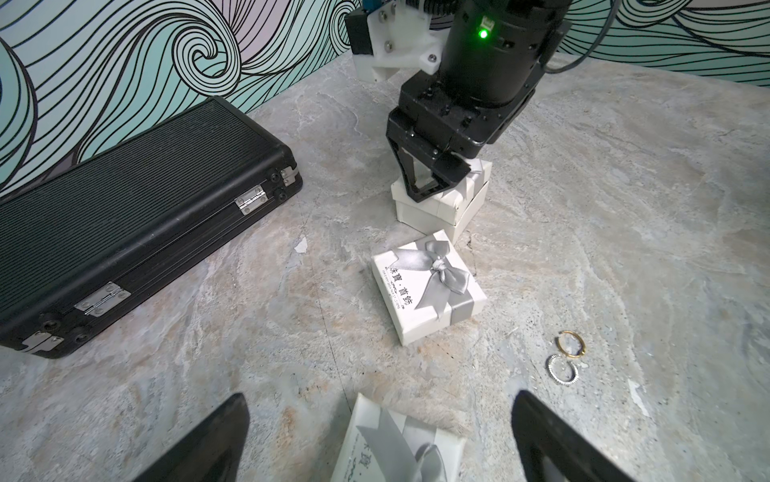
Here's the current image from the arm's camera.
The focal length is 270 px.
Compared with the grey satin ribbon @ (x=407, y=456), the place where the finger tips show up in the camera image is higher.
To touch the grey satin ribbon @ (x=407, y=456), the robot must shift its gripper 2cm right, 9cm down and 3cm forward.
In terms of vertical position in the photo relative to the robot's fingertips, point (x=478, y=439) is further down.
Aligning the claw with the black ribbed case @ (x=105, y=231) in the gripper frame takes 27cm left and 2cm down.
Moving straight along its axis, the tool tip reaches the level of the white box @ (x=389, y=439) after 4cm.
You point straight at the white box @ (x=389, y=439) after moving 1cm right and 9cm down.
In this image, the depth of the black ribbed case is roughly 27cm.
